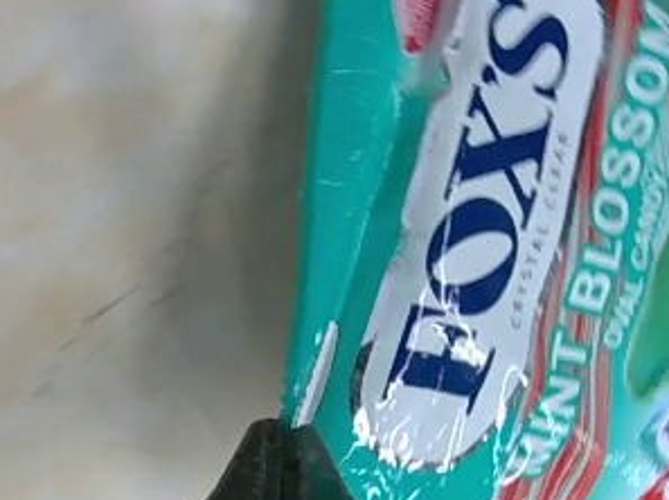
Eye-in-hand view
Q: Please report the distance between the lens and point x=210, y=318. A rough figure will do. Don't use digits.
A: Seven inches.
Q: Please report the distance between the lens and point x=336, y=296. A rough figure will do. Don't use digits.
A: Six inches.
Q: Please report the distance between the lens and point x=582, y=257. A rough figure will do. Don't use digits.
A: Seven inches.
